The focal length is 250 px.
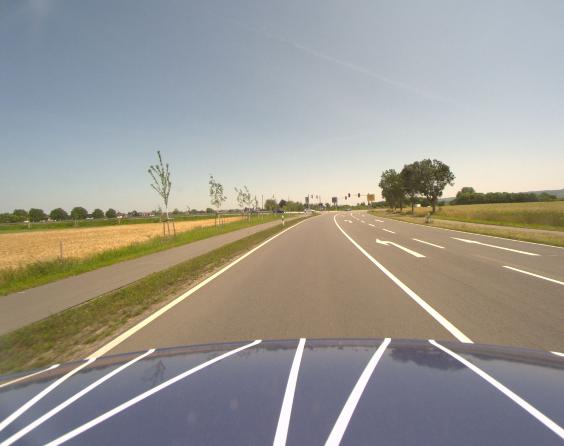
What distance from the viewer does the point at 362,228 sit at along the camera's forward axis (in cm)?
1994

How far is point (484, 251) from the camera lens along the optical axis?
8.72 m

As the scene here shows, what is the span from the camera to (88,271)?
1050 centimetres

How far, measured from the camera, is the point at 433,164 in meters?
41.0

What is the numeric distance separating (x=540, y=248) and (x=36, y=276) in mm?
18494

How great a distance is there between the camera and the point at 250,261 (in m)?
8.35

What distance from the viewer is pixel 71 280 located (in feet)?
31.3

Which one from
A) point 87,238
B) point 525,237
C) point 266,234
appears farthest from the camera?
point 87,238

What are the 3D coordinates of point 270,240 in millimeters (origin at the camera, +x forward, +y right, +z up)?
(13443, -534, -943)

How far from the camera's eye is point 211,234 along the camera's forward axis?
22.2 m

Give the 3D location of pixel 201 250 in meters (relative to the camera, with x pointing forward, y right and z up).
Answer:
(14.33, -4.37, -1.47)

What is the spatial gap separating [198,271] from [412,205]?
55.4m

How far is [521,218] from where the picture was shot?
19.3m

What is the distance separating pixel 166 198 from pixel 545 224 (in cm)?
2765

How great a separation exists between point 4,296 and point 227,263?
6.33 metres

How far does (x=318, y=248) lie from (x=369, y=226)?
12324 mm

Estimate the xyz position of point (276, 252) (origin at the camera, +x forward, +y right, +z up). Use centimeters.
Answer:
(991, -19, -113)

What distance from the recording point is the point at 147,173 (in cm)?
1800

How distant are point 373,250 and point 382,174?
64.5 metres

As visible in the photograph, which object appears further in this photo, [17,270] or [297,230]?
[297,230]

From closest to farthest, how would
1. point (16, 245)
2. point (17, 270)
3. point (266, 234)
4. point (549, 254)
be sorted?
1. point (549, 254)
2. point (17, 270)
3. point (266, 234)
4. point (16, 245)

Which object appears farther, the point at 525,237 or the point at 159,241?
the point at 159,241

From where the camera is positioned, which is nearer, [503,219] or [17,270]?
[17,270]
